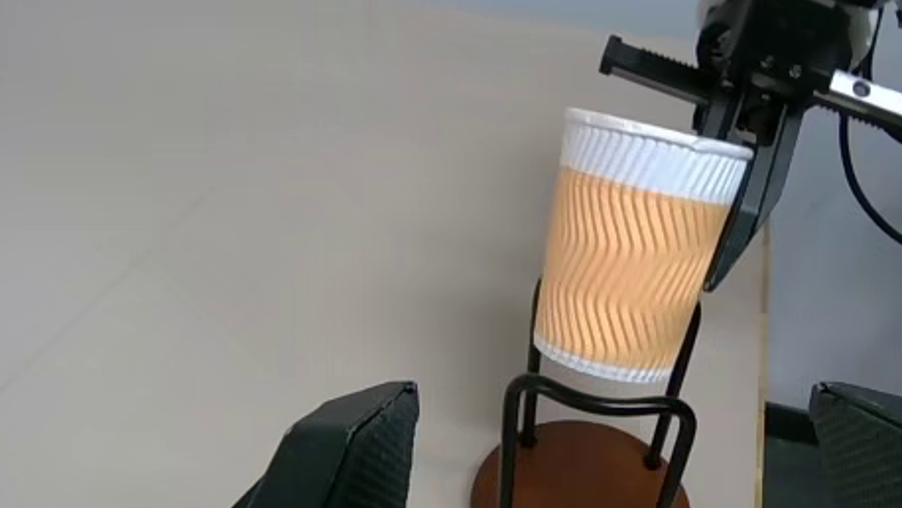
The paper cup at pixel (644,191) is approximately 6 centimetres in width.
